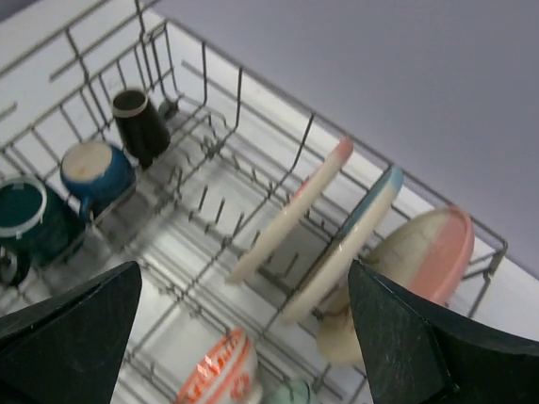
Which way, right or left, would the teal mug at [27, 221] travel in the picture if someone kicked it straight at the dark brown mug at [140, 124]?
Options: left | right
Answer: right
Which side of the dark brown mug at [140, 124] is the teal mug at [27, 221] not on, right or left?
Options: right | left
Answer: right
